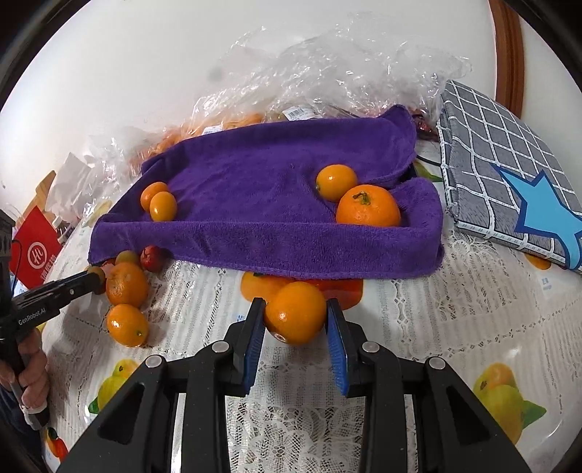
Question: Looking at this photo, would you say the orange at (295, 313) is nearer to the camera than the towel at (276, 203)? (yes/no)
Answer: Yes

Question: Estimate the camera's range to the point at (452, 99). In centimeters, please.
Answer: 21

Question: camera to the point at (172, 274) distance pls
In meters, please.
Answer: 0.17

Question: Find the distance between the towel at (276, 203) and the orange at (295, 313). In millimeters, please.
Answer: 122

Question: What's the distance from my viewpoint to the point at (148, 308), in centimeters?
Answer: 15

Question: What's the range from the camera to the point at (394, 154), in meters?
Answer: 0.20

